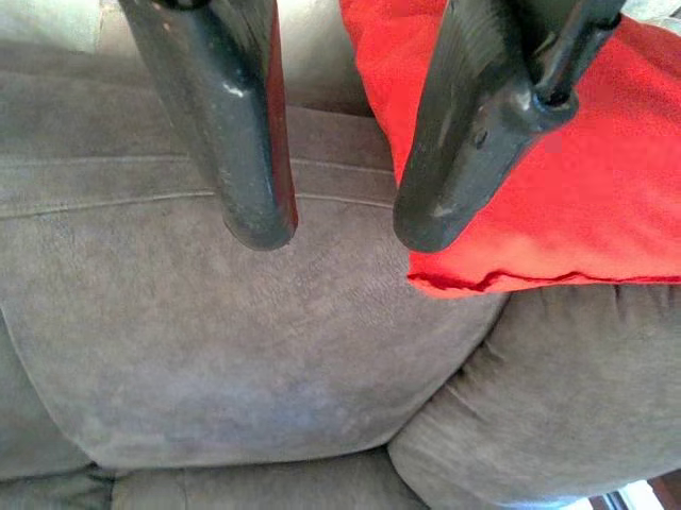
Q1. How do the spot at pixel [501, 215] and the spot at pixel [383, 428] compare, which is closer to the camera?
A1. The spot at pixel [501, 215].

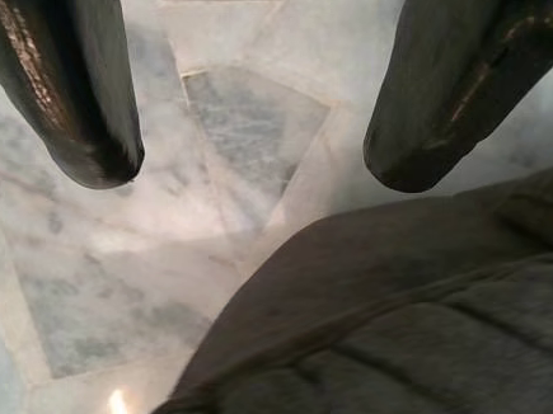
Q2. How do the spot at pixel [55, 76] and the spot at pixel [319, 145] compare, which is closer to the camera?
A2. The spot at pixel [55, 76].

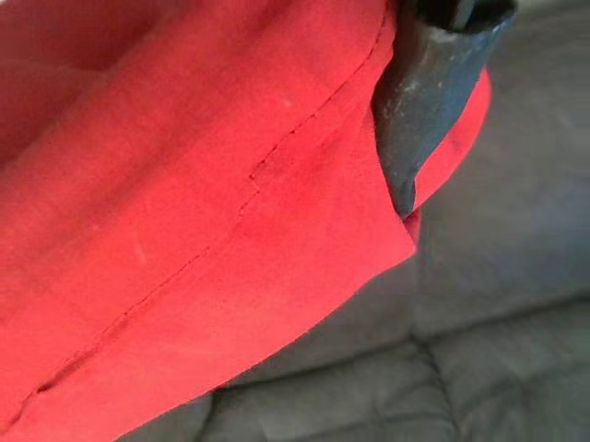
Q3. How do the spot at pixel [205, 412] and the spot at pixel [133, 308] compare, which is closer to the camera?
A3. The spot at pixel [133, 308].

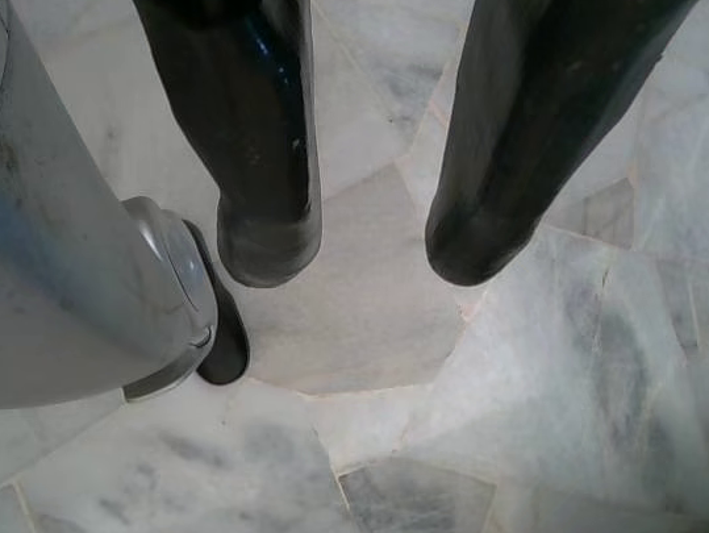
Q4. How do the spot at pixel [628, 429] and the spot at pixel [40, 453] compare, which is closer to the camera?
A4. The spot at pixel [40, 453].

